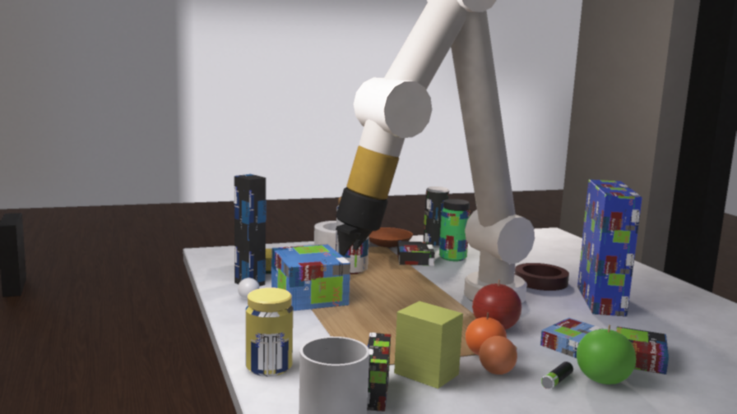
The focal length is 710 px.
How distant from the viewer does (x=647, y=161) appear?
7.344 ft

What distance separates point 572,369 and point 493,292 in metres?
0.182

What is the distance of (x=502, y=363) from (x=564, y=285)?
1.480 ft

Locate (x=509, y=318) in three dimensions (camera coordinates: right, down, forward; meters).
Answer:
(0.221, 0.175, 1.115)

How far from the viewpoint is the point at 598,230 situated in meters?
1.234

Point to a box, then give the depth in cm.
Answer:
(415, 253), 147.2 cm

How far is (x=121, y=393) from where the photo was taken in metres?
2.544

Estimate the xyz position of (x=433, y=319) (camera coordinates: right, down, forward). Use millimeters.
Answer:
(86, 148, 938)

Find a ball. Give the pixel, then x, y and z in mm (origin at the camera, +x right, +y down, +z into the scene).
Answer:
(247,287), at (-209, 140, 1226)

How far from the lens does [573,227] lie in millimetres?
2612

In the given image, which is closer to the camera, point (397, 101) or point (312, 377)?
point (312, 377)

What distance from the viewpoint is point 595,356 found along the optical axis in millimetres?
952

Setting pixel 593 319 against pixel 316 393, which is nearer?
pixel 316 393

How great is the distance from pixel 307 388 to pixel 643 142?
1774 mm

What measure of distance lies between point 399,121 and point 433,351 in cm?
33.8

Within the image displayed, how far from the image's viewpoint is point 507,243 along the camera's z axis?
48.63 inches

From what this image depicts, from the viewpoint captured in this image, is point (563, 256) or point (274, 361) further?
point (563, 256)

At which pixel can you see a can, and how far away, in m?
[433,213], 1.606 m

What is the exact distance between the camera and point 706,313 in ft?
4.165

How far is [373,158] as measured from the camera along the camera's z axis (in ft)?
3.525
